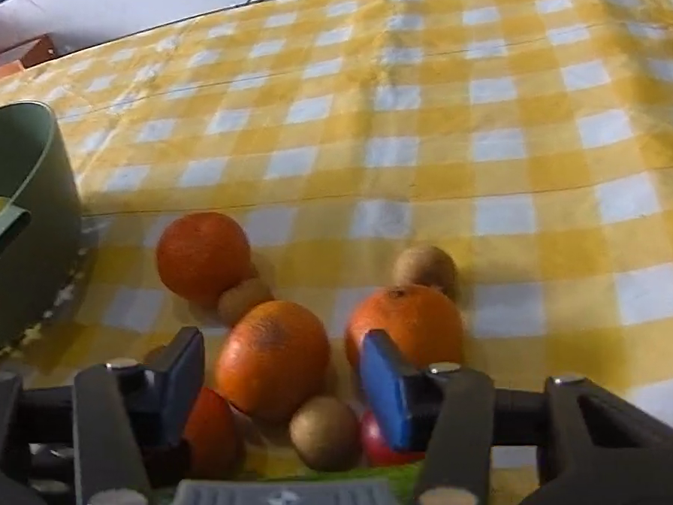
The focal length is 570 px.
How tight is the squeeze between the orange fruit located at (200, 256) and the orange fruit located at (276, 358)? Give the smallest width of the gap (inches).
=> 1.8 in
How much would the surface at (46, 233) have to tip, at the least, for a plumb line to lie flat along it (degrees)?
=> 16 deg
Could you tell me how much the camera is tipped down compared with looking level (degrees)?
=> 45 deg
